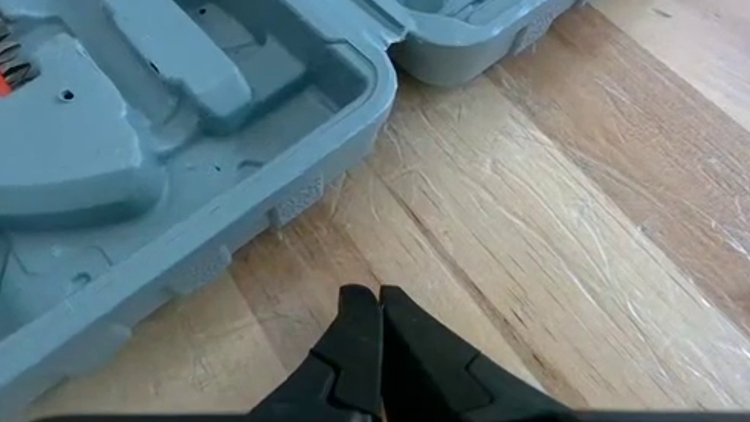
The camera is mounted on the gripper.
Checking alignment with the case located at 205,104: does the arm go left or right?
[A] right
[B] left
B
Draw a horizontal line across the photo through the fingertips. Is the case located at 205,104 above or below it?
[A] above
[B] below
A
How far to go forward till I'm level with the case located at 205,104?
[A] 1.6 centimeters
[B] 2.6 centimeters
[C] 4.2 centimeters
B
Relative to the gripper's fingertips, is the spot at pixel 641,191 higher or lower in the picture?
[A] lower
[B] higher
B
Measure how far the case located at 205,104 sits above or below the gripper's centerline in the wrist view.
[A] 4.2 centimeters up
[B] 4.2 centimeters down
A
